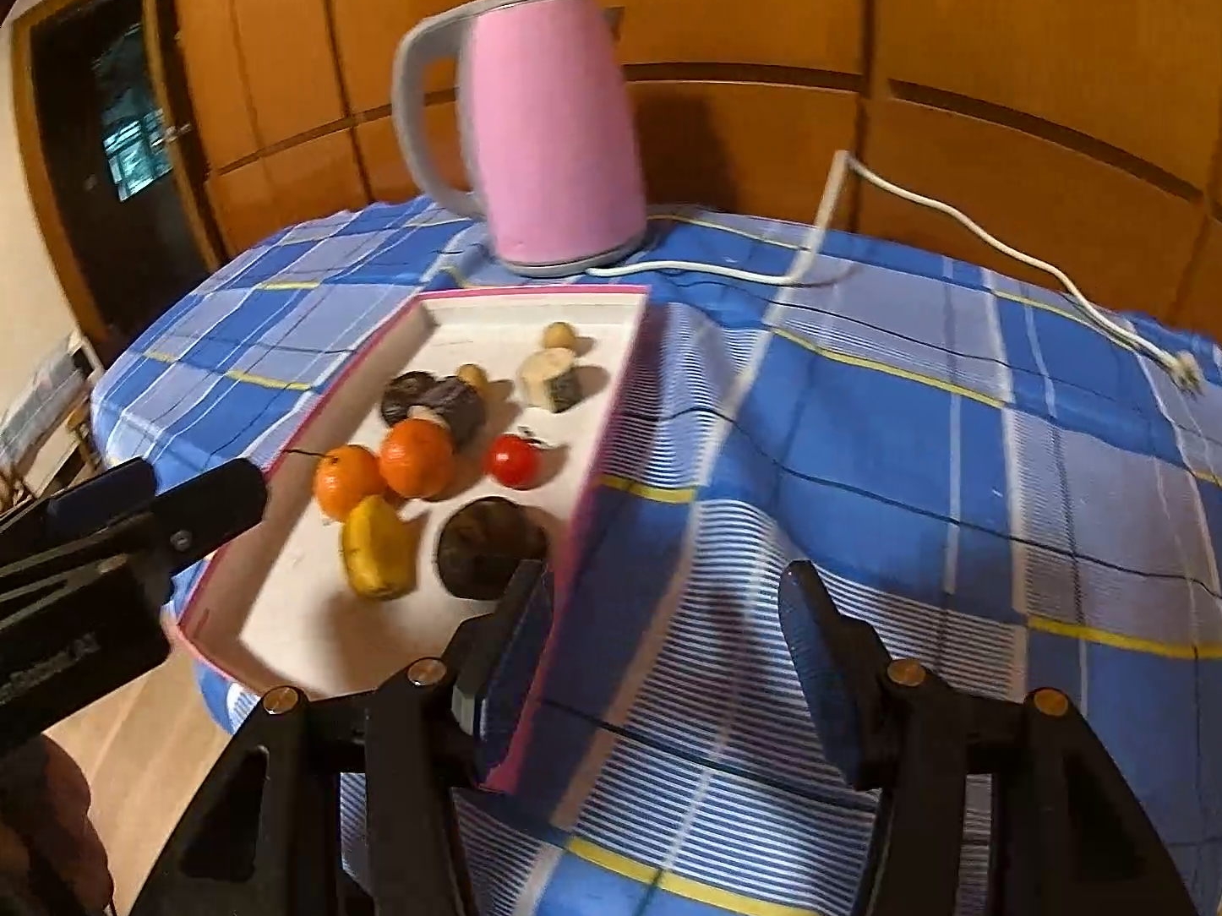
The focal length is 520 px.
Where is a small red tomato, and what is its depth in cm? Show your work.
Pixel: (512, 460)
Edge pixels: (487, 452), (540, 471)
Span in the image = √((540 − 487)² + (471 − 452)²) = 56 px
Actual span ≈ 2.7 cm
Depth = focal length × actual span / span in the image = 520 × 2.7 / 56 = 25.1 cm
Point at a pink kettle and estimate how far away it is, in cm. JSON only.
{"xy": [554, 139], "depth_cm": 33.6}
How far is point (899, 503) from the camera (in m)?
0.236
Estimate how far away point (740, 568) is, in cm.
19.0
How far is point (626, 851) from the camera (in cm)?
13.0
